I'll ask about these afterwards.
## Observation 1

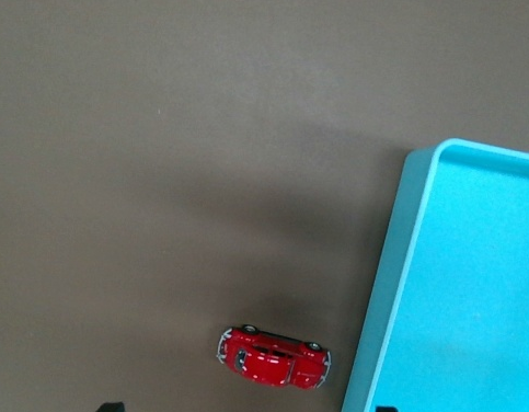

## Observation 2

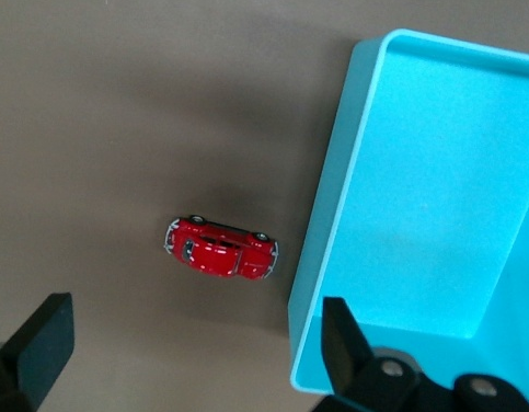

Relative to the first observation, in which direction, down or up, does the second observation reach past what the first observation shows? down
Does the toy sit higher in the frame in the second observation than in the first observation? yes
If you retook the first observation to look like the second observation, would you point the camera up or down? down
